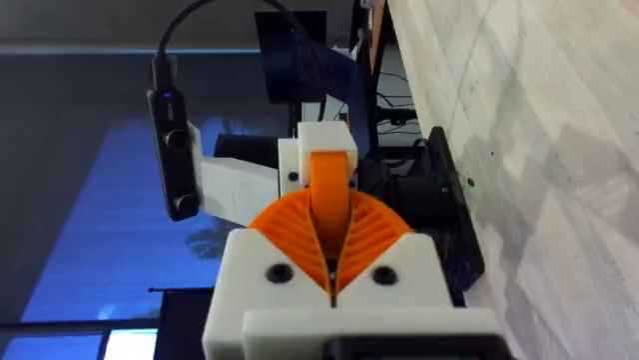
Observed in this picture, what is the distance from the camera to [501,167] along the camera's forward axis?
0.333 m

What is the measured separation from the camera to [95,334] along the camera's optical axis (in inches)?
93.17

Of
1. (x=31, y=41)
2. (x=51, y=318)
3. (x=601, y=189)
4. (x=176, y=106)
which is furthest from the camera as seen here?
(x=31, y=41)

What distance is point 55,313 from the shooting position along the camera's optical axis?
2.419 m

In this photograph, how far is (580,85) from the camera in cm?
23.5

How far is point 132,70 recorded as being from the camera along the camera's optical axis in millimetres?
3438

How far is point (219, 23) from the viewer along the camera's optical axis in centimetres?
334.2

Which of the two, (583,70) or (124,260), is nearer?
(583,70)

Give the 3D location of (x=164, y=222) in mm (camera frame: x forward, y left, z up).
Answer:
(2743, 1200, -362)

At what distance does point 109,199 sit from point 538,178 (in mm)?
3124

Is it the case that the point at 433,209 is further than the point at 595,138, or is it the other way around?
the point at 433,209

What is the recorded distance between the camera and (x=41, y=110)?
3.183m

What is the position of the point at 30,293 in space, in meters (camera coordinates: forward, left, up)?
(2.479, 1.996, -0.810)

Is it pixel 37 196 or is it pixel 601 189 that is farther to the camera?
pixel 37 196

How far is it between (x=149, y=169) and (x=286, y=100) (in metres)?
1.555

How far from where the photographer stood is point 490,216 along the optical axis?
0.352 m

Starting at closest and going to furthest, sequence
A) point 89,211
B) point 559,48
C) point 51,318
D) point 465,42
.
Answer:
point 559,48, point 465,42, point 51,318, point 89,211

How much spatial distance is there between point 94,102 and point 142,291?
5.938 feet

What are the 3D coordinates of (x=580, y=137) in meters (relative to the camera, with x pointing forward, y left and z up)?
(0.235, -0.165, 0.024)

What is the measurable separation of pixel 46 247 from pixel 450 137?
3.113 metres

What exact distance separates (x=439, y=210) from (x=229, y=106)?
312.9 centimetres

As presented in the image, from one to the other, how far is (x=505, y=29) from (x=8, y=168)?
373.9 cm

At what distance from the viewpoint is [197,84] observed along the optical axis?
342.8 centimetres
